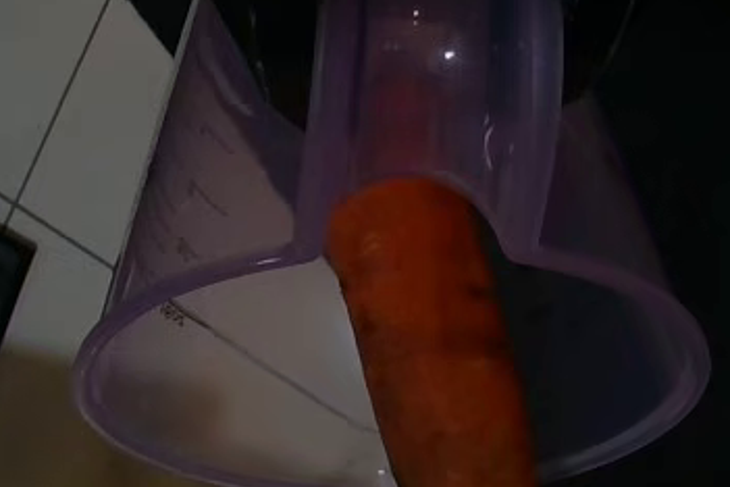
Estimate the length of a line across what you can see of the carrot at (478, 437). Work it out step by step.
True size ≈ 1.8 cm
Opposite edges: (390, 463), (528, 424)
Size in the image = √((528 - 390)² + (463 - 424)²) = 143 px
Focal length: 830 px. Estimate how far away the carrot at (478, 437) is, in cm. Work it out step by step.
Depth = focal length × true size / size in the image = 830 × 1.8 / 143 = 10.4 cm
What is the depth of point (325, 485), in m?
0.190
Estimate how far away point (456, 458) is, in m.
0.099
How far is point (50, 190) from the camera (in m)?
0.822
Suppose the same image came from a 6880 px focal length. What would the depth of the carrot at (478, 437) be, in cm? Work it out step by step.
Depth = focal length × true size / size in the image = 6880 × 1.8 / 143 = 86.6 cm
